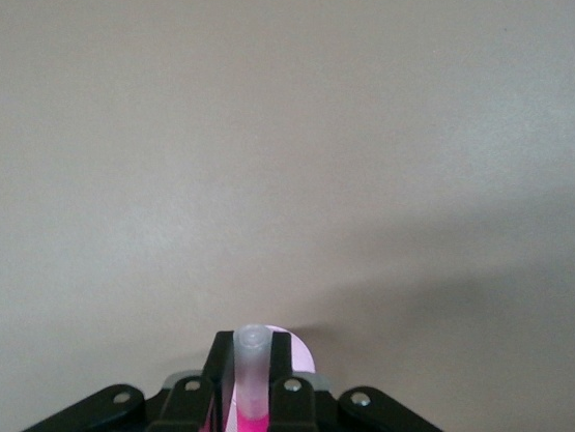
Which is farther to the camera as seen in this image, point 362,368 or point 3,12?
point 3,12

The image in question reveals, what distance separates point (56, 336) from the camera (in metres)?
0.36

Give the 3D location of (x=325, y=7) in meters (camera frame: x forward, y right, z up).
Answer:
(0.360, 0.034, 0.186)

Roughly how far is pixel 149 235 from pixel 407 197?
0.764 feet

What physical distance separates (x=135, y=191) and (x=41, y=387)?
0.669ft

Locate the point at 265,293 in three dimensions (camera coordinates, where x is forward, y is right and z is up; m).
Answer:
(0.355, -0.019, -0.069)

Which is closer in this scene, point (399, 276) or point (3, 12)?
point (399, 276)

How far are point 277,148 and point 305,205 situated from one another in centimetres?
5.7

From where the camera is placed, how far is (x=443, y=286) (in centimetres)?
34.7

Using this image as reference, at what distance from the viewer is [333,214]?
13.94 inches

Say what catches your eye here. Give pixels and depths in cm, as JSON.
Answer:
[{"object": "magenta-pink marker", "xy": [251, 382], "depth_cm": 15.0}]

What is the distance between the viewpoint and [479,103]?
350 millimetres

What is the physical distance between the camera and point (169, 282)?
1.183 ft

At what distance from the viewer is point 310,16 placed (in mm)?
360

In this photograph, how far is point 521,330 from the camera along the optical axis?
34.2cm

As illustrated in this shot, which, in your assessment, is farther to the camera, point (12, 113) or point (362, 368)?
point (12, 113)

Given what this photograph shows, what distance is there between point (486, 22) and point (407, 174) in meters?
0.15

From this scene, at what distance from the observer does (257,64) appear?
362 mm
